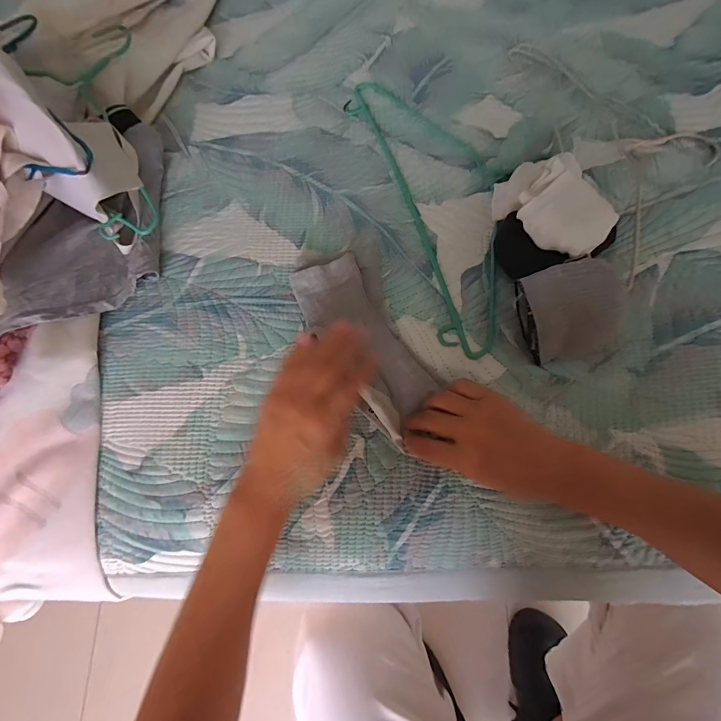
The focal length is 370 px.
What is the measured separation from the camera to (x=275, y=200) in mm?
446

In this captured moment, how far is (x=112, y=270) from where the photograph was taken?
42.1 cm

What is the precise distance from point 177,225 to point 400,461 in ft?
1.23

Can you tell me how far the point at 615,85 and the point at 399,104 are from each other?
0.27m

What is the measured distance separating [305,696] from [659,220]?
0.66 m

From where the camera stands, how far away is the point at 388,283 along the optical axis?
408 mm

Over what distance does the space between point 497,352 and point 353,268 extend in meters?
0.17

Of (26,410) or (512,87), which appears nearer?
(26,410)

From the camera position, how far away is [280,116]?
49.1 cm

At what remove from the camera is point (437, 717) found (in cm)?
42.5

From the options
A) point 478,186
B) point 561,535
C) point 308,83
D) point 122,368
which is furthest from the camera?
point 308,83

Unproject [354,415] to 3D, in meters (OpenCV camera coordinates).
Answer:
(-0.006, 0.055, 0.373)

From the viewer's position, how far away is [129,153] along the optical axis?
1.382 feet

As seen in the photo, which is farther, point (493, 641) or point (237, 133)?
point (493, 641)

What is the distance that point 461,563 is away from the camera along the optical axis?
0.35 metres

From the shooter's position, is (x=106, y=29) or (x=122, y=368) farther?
(x=106, y=29)

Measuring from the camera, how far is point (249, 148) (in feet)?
1.56

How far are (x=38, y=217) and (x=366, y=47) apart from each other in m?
0.47

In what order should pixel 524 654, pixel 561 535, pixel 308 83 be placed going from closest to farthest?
pixel 561 535 < pixel 308 83 < pixel 524 654

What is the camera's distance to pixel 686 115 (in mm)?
458

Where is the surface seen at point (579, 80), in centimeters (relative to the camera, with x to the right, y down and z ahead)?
(28.0, -35.7, 47.4)

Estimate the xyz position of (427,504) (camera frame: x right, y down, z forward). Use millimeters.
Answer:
(63, 134, 347)

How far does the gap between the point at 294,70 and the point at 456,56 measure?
225 mm
